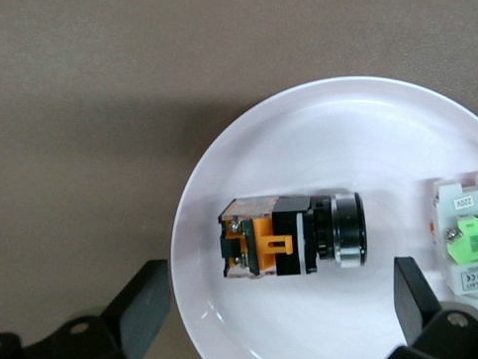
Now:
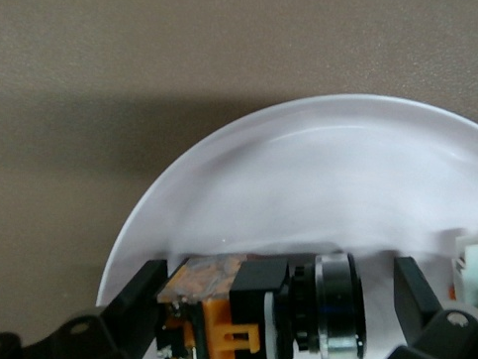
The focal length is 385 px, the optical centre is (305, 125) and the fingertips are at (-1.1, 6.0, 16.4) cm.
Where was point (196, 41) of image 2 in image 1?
[242, 38]
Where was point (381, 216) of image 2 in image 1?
[379, 168]
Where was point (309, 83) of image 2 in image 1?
[325, 69]
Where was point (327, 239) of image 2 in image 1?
[338, 185]
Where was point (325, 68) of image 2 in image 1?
[337, 58]
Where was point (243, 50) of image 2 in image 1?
[277, 44]
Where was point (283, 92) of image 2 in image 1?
[306, 76]
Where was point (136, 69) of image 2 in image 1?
[196, 60]
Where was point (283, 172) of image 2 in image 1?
[306, 135]
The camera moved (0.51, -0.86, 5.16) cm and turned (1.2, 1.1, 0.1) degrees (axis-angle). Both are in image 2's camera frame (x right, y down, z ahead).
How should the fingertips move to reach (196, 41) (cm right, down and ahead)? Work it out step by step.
In image 1: (242, 38)
Lens distortion: small
Corrected for the turn = (242, 38) rotated by (-1.2, -1.1, -0.1) degrees = (235, 46)
Disparity in x = 235 − 196 = 39 px
Pixels from centre = 235 − 305 = -70 px
Depth = (focal length × move right − pixels from centre × move ahead) ÷ disparity = (385 × 0.51 − (-70) × 5.16) ÷ 39 = (196.35 − (-361.2)) ÷ 39 = 557.55 ÷ 39 = 14.3 cm
Right of the camera = (x − centre x) × depth ÷ focal length = (196 − 305) × 14.3 ÷ 385 = -4.0 cm
Down from the camera = (y − centre y) × depth ÷ focal length = (41 − 125) × 14.3 ÷ 385 = -3.1 cm
From the fingertips = (right, down, depth) − fingertips = (-4.0, -3.1, 14.3) − (-1.1, 6.0, 16.4) = (-2.9, -9.1, -2.1) cm
If I closed now, would that point be between the fingertips? no
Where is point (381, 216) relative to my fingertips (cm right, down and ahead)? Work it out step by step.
In image 1: (379, 168)
Lens distortion: small
Corrected for the turn = (379, 168) rotated by (-1.2, -1.1, -0.1) degrees = (372, 176)
Disparity in y = 176 − 216 = -40 px
Pixels from centre = 176 − 125 = 51 px
Depth = (focal length × move down − pixels from centre × move ahead) ÷ disparity = (385 × (-0.86) − 51 × 5.16) ÷ (-40) = (-331.1 − 263.16) ÷ (-40) = -594.26 ÷ (-40) = 14.9 cm
Right of the camera = (x − centre x) × depth ÷ focal length = (381 − 305) × 14.9 ÷ 385 = 2.9 cm
Down from the camera = (y − centre y) × depth ÷ focal length = (216 − 125) × 14.9 ÷ 385 = 3.5 cm
From the fingertips = (right, down, depth) − fingertips = (2.9, 3.5, 14.9) − (-1.1, 6.0, 16.4) = (4.0, -2.5, -1.5) cm
If I closed now, would that point be between the fingertips? no
